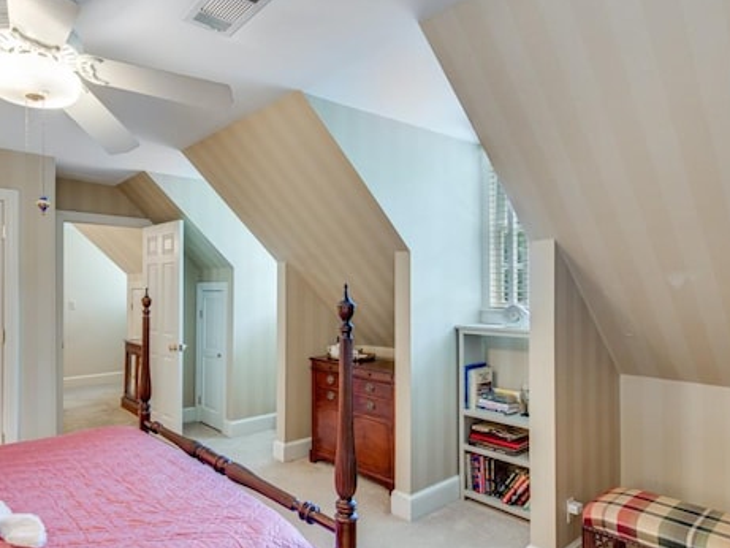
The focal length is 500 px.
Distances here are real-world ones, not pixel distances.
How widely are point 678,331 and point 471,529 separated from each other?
1598 millimetres

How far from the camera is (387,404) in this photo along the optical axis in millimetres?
3470

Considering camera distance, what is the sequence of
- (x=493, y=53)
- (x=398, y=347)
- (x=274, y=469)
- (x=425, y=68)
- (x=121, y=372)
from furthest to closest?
(x=121, y=372), (x=274, y=469), (x=398, y=347), (x=425, y=68), (x=493, y=53)

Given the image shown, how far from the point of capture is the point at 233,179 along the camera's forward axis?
11.2 feet

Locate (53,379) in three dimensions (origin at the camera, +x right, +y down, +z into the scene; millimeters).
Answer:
(-2298, 775, 3439)

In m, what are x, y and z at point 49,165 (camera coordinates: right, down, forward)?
(-2.38, -0.82, 3.54)

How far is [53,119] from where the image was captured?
2836 mm

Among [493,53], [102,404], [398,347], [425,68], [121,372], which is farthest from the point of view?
[121,372]

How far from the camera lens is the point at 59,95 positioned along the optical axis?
1654 millimetres

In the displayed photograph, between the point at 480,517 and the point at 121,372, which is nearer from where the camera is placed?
the point at 480,517

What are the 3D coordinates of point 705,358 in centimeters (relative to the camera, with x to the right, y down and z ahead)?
(162, 41, 256)

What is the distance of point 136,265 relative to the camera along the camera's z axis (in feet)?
19.6

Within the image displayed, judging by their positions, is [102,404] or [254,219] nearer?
[254,219]

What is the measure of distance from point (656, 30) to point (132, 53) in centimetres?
194

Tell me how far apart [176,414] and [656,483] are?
11.6 feet

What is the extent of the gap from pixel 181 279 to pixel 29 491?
282cm

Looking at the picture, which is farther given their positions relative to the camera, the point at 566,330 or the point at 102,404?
the point at 102,404

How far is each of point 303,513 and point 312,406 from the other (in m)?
2.42

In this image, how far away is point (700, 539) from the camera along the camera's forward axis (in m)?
2.11

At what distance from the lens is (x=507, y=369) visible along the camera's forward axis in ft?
11.6

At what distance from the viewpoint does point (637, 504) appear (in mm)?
2375

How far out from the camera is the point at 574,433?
8.55 feet

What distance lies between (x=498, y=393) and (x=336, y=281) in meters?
1.39
